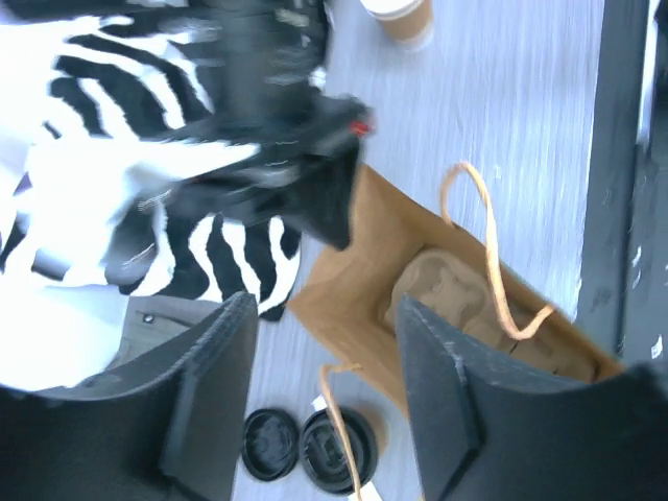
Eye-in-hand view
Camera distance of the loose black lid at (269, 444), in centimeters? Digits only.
55
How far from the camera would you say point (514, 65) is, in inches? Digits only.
20
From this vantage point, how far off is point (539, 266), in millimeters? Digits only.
463
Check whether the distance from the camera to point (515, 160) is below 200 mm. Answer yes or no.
no
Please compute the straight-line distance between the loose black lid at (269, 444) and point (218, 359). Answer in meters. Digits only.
0.51
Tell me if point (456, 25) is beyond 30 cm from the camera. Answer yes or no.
yes
